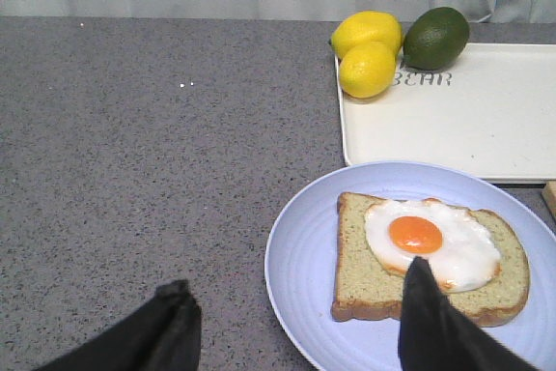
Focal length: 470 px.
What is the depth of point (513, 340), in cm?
33.3
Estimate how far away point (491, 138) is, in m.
0.498
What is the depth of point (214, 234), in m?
0.402
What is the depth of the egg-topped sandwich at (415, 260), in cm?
34.6
